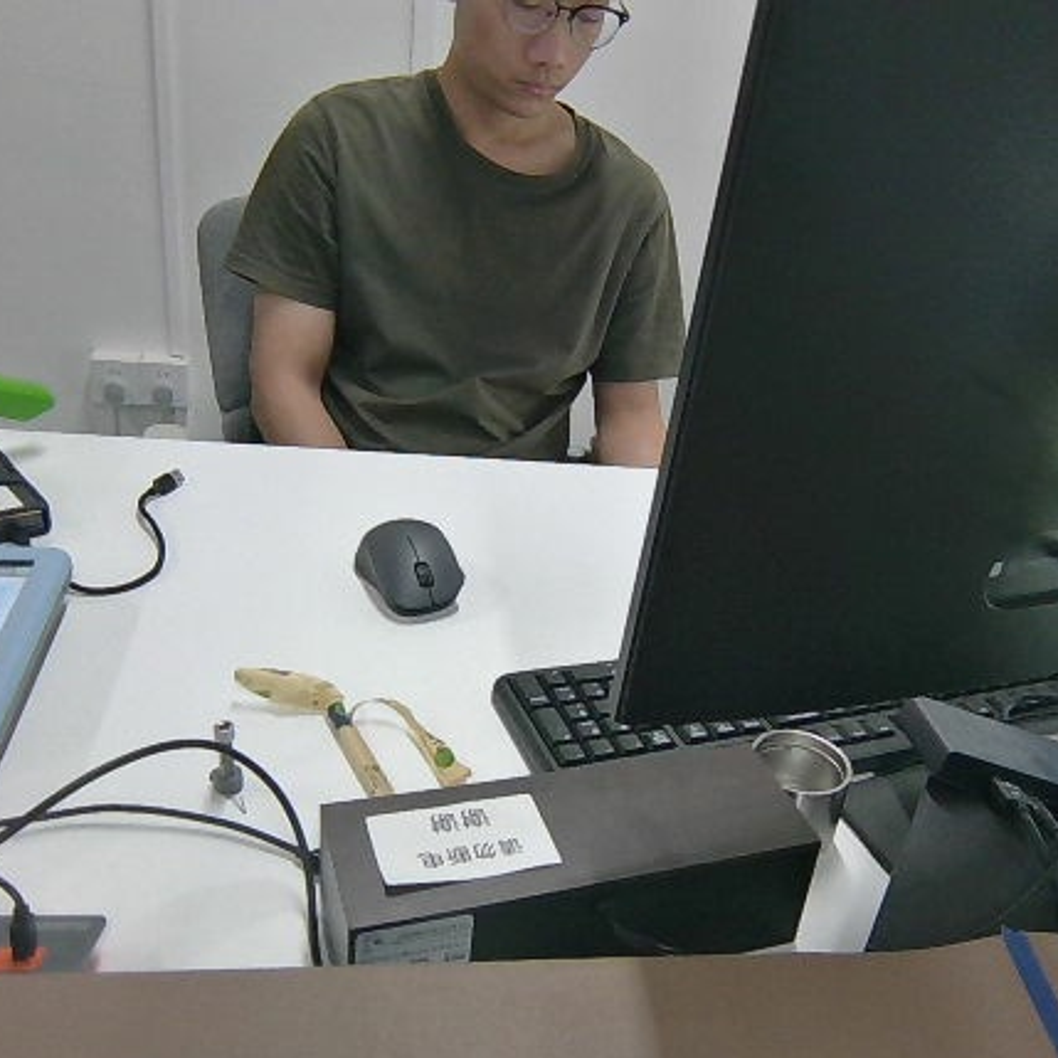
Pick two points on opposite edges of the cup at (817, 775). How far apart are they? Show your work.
True span ≈ 5.8 cm
Opposite edges: (783, 730), (842, 809)
Span in the image = √((842 − 783)² + (809 − 730)²) = 99 px
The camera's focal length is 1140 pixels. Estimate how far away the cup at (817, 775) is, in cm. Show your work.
Depth = focal length × true span / span in the image = 1140 × 5.8 / 99 = 66.8 cm
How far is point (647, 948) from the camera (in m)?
0.501
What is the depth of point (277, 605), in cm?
79.0
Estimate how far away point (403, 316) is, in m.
1.240
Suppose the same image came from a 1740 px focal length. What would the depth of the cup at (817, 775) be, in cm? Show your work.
Depth = focal length × true span / span in the image = 1740 × 5.8 / 99 = 101.9 cm
